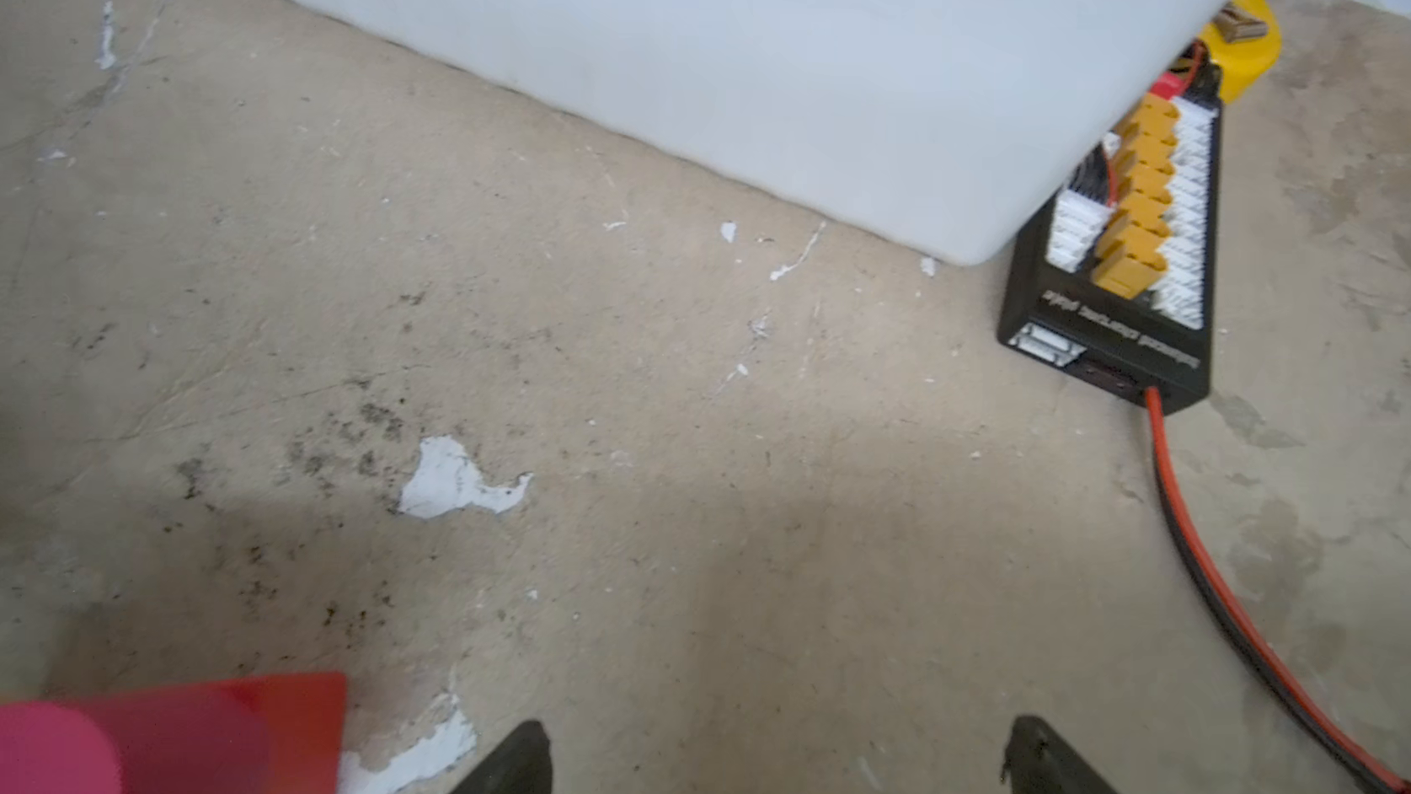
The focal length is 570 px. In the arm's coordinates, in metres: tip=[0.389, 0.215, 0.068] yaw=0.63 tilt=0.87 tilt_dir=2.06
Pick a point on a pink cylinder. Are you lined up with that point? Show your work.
Pink cylinder: at (114, 785)
Going straight down, the gripper lands at: (736, 726)
Error right in the picture ≈ -0.093 m
Error up in the picture ≈ -0.002 m
Picture right, in the arm's axes = (cos(yaw), sin(yaw)) = (cos(0.63), sin(0.63)) = (0.808, 0.589)
Picture up, in the arm's axes = (-sin(yaw), cos(yaw)) = (-0.589, 0.808)
Move = error right × picture right + error up × picture up = -0.093 × (0.808, 0.589) + (-0.002) × (-0.589, 0.808) = (-0.074, -0.056) m
New position = tip + move = (0.389, 0.215) + (-0.074, -0.056) = (0.315, 0.159) m
Length of the move = √((-0.074)² + (-0.056)²) = 0.093 m
Lined up (within 0.02 m)? 0.093 ≥ 0.02, so no
